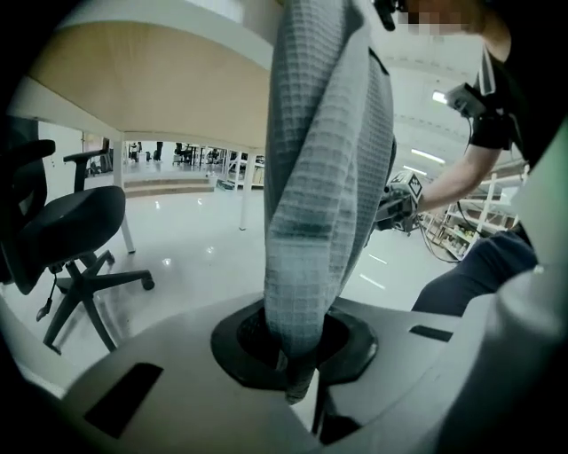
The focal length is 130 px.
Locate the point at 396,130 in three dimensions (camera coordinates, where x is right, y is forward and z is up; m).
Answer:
(3.360, 2.901, 2.917)

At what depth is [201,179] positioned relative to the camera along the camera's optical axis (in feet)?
7.690

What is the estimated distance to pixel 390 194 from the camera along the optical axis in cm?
31.6

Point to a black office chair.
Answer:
(61, 239)

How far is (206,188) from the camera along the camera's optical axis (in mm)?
2173

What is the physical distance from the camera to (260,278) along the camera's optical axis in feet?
2.395

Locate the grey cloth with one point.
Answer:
(319, 177)

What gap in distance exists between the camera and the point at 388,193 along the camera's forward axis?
1.059ft

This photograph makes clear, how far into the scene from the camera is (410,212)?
276 millimetres

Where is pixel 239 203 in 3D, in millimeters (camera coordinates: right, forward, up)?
(-726, 1974, 339)

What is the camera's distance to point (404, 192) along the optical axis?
280mm

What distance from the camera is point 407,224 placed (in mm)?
291
